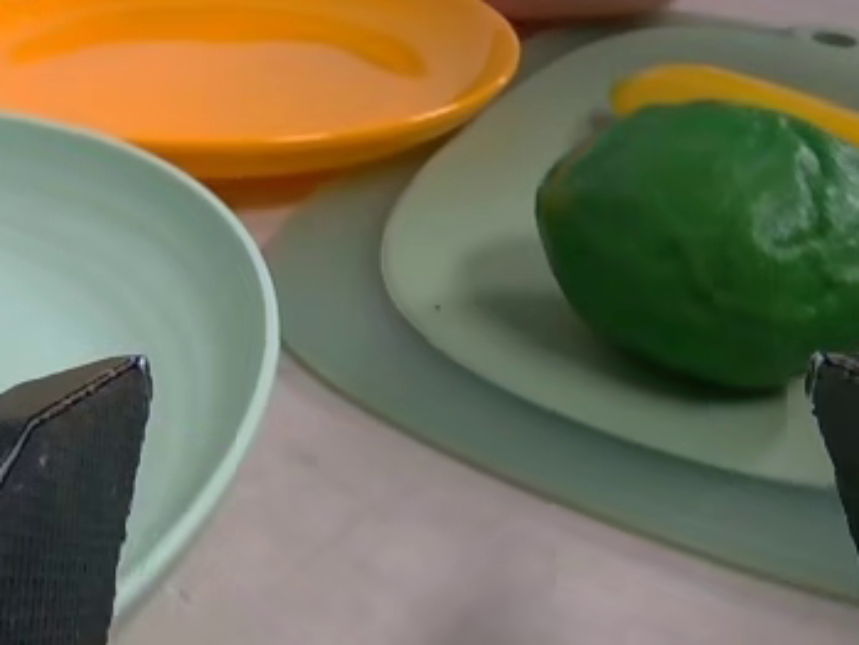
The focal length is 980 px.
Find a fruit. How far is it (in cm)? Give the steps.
Location: (719, 237)
Edges: (661, 365), (785, 116)
Size in pixels = √((785 − 661)² + (365 − 116)²) = 278 px
Real size ≈ 4.9 cm
Distance = focal length × real size ÷ size in pixels = 980 × 4.9 ÷ 278 = 17.3 cm
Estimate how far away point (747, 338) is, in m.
0.17
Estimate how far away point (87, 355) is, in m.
0.18
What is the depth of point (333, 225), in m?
0.23
